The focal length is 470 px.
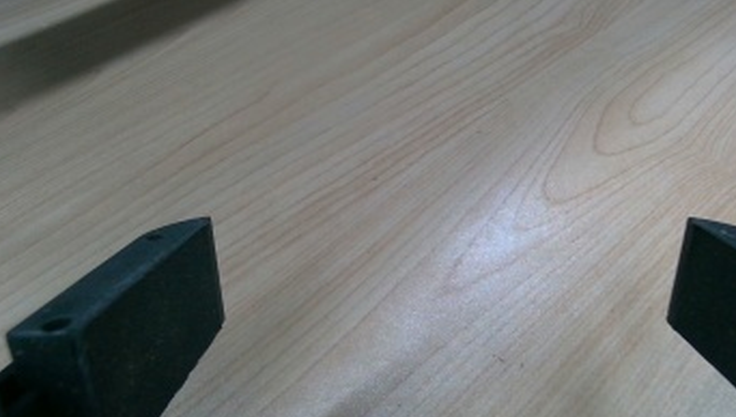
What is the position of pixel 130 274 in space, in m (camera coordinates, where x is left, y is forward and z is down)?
(0.035, 0.071, 0.010)

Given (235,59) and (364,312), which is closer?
(364,312)

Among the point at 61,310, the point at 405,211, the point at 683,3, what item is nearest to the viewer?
the point at 61,310

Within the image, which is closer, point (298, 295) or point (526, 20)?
point (298, 295)

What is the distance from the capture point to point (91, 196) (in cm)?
19.3

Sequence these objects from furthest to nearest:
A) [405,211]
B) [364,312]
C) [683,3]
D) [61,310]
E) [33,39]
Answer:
1. [33,39]
2. [683,3]
3. [405,211]
4. [364,312]
5. [61,310]

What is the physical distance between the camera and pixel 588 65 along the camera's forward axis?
0.207 m

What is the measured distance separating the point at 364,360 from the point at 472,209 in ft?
0.209

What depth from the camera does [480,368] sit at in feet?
0.410

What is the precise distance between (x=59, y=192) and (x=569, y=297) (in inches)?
7.82

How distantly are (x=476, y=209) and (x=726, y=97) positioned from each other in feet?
0.391

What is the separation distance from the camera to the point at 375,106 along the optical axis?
20.8 centimetres

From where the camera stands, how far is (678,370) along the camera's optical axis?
116 mm

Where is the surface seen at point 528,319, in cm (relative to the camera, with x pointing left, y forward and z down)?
(-4.6, 13.2, 3.2)

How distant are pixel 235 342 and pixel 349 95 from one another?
0.402ft

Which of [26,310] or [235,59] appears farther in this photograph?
[235,59]

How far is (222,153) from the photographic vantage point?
0.655ft

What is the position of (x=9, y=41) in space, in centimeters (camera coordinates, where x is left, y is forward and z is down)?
(21.9, 29.8, -10.2)

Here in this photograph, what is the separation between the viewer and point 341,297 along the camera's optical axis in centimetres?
14.6

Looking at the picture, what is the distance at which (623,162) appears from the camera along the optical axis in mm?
166

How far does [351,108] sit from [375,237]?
0.244ft

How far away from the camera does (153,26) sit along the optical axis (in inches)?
11.39

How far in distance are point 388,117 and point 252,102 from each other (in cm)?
6.7
